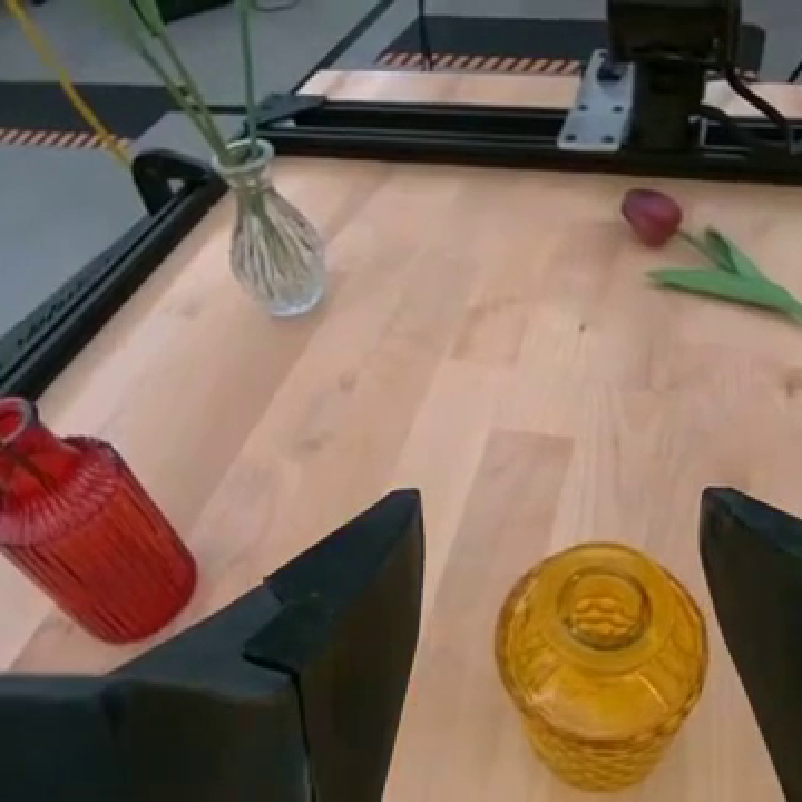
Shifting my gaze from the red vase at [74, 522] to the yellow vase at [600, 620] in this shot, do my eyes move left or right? Right.
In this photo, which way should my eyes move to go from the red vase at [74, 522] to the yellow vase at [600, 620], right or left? Right.
